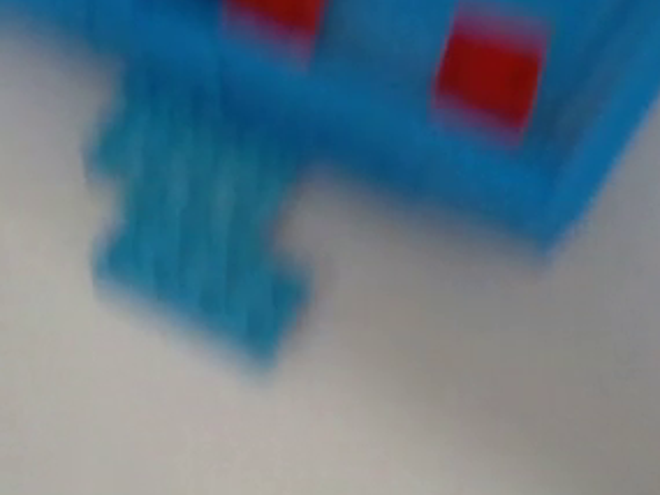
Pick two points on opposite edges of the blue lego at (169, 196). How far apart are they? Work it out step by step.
Actual size ≈ 6.8 cm
Opposite edges: (91, 155), (277, 255)
Size in the image = √((277 - 91)² + (255 - 155)²) = 211 px
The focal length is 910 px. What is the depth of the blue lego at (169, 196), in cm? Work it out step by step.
Distance = focal length × actual size / size in the image = 910 × 6.8 / 211 = 29.3 cm
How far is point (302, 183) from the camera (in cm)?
30.9
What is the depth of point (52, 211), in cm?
30.4
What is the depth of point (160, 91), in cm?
28.7
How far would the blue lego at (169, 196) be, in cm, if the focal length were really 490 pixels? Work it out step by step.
Distance = focal length × actual size / size in the image = 490 × 6.8 / 211 = 15.8 cm
